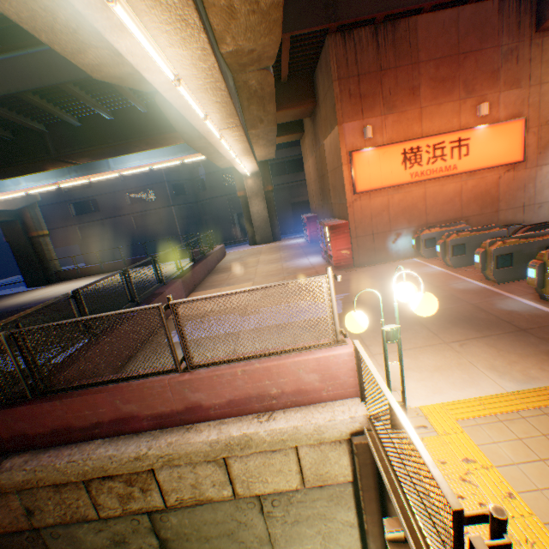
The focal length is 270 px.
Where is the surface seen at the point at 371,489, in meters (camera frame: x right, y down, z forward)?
(1.52, 3.38, 4.31)

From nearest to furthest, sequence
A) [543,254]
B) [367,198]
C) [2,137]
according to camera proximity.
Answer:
[543,254] < [367,198] < [2,137]

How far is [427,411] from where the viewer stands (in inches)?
158

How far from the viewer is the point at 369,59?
10188mm

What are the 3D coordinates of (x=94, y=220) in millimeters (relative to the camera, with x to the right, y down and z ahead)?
(-23344, -6964, 35656)

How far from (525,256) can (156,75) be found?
399 inches

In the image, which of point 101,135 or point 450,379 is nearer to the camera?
point 450,379

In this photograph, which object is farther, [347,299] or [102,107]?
[102,107]

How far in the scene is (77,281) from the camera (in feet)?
79.6

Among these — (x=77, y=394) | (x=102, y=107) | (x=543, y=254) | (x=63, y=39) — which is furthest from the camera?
(x=102, y=107)

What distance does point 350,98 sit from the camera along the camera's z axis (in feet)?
34.4

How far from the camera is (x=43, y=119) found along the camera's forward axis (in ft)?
43.1

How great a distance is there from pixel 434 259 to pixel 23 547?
13771mm

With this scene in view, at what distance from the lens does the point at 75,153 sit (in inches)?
558

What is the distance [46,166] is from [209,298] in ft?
57.4

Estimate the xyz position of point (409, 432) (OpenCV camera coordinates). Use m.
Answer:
(1.19, 1.40, 2.42)

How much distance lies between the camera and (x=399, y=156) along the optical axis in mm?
10836

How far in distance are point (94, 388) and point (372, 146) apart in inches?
460

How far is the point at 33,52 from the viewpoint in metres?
10.1

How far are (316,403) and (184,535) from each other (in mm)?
3522

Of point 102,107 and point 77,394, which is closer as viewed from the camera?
point 77,394

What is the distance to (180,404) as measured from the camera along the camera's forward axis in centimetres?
448

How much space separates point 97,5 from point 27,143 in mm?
15053
